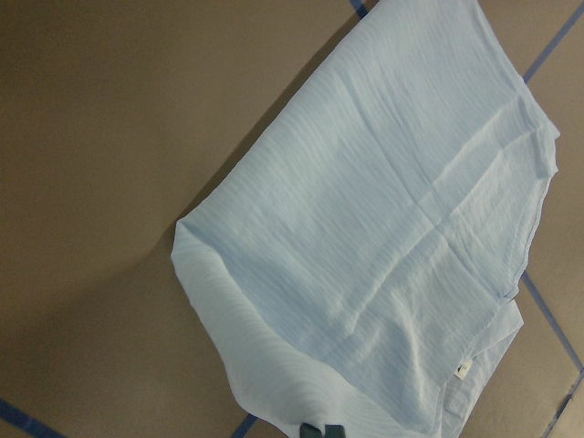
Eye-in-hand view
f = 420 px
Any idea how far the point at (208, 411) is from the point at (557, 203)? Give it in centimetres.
approximately 46.6 centimetres

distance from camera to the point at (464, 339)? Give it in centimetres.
approximately 44.7 centimetres

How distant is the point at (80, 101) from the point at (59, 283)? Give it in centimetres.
approximately 11.8 centimetres

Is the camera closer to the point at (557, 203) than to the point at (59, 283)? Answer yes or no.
no

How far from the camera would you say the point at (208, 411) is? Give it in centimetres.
approximately 32.1 centimetres

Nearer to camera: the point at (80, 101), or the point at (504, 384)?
the point at (80, 101)

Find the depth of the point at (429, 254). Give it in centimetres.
approximately 42.0 centimetres

